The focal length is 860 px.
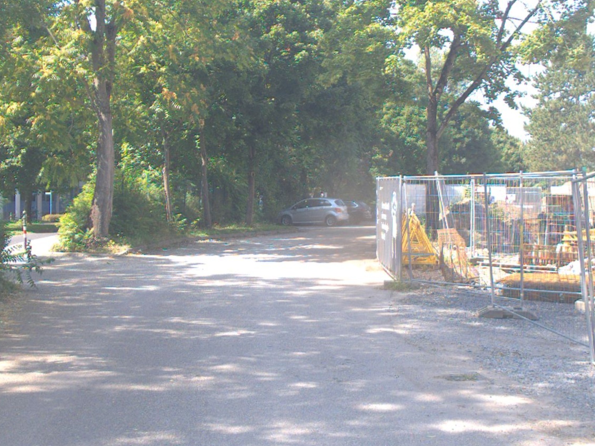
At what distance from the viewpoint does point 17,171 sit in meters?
43.1

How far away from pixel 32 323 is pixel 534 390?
6120 mm

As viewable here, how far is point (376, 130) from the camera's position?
61.4 metres

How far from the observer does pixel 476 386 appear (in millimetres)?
7759

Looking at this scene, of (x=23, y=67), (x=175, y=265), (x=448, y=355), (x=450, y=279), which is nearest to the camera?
(x=448, y=355)

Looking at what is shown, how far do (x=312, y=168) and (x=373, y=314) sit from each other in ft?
136

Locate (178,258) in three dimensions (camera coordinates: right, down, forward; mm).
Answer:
(-3047, 871, 21902)

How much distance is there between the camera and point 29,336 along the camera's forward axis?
9.64 m

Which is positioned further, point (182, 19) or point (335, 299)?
point (182, 19)

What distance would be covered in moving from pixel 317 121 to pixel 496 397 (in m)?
29.0

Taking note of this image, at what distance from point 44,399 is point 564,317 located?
8.33m

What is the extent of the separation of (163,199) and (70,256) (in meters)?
9.35

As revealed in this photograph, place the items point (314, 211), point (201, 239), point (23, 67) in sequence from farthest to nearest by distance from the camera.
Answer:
point (314, 211)
point (201, 239)
point (23, 67)

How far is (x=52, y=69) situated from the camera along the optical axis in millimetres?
21397

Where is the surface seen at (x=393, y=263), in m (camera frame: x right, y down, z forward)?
(1.91, 0.76, 17.11)

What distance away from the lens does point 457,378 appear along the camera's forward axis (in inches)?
316

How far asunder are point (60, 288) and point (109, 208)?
321 inches

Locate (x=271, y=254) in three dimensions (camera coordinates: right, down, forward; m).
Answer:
(-0.74, 0.82, 23.51)

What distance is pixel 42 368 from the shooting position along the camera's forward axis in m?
7.92

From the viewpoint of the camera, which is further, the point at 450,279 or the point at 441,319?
the point at 450,279

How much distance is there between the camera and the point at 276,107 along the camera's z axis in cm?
3387

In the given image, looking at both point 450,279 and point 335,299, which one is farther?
point 450,279

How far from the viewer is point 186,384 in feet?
24.7
